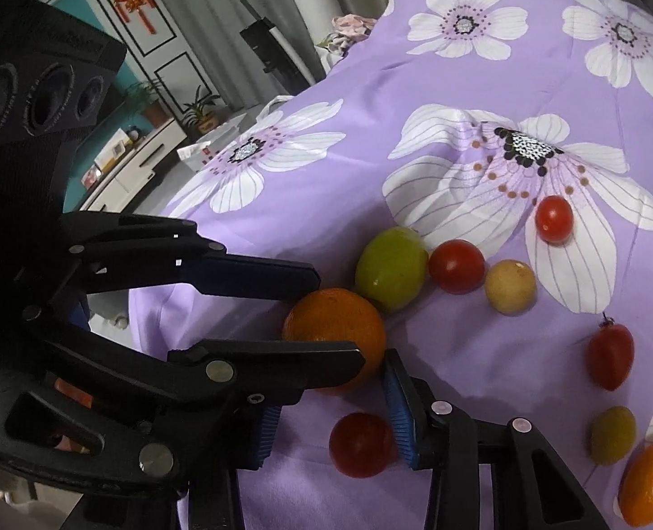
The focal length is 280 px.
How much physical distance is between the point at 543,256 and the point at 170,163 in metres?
2.18

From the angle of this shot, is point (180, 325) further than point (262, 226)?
No

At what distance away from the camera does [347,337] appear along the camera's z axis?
4.04 inches

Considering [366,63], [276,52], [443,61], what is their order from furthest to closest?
[276,52], [366,63], [443,61]

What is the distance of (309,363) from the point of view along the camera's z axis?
78 mm

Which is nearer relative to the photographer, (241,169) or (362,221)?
(362,221)

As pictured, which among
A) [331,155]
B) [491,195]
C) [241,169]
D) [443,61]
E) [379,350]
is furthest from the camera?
[443,61]

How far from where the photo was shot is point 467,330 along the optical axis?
0.390ft

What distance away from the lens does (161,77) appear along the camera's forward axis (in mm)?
1486

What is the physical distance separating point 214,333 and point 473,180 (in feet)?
0.64

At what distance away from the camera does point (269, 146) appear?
305 millimetres

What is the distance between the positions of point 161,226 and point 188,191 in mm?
252

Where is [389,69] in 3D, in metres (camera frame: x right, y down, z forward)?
(0.095, -0.309, 0.348)

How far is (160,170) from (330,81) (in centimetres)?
178.9

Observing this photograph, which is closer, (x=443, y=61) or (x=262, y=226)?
(x=262, y=226)

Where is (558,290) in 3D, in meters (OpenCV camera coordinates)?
(0.125, 0.011, 0.111)

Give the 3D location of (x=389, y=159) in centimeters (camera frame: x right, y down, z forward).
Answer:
(4.9, -8.4, 20.5)

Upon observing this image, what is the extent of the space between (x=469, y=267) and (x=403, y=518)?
11.8 cm

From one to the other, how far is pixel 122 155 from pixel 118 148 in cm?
6.8

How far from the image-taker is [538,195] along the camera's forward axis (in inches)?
5.51

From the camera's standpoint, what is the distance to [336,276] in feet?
0.45

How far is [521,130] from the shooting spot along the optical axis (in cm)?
18.6

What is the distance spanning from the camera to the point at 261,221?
0.22 metres
